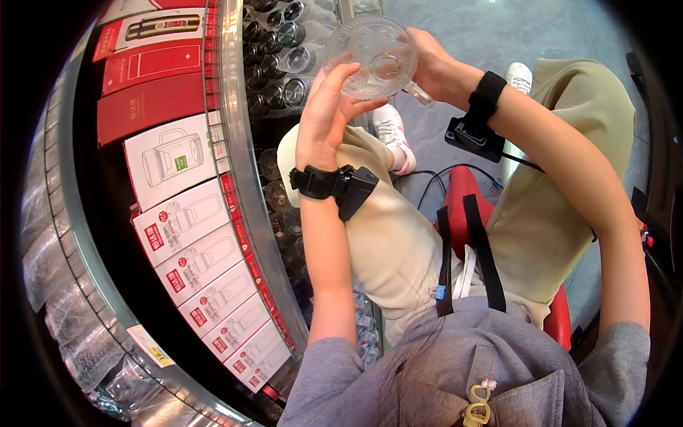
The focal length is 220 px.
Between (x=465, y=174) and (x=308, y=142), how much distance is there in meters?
0.589

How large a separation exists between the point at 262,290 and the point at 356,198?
0.324 metres

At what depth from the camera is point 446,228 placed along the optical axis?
45.4 centimetres

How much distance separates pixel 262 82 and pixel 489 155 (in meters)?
0.587

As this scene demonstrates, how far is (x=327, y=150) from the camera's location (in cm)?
23.0

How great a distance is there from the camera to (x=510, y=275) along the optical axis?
0.958ft

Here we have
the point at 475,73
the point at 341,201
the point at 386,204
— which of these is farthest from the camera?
the point at 386,204

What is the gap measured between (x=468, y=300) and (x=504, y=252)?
10.3cm

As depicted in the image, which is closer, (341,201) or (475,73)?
(475,73)

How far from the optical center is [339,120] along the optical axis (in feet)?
0.780

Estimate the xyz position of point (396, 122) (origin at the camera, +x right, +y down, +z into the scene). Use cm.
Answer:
(13.4, -35.4, 65.2)

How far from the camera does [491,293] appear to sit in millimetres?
309

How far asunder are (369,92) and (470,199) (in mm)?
335

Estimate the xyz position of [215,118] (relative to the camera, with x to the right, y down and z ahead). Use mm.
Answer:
(-238, -188, 278)

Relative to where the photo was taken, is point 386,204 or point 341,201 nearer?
point 341,201

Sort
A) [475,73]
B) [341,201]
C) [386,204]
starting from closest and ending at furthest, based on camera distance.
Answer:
[475,73] < [341,201] < [386,204]

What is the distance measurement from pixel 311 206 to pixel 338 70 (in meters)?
0.158

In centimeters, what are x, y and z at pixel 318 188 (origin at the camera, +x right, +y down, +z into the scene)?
(-4.3, -4.5, 23.7)

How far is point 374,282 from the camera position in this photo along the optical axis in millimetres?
377

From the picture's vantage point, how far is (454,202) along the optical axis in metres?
0.504

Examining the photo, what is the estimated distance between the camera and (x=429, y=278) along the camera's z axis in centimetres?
38.4

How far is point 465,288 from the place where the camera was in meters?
0.335
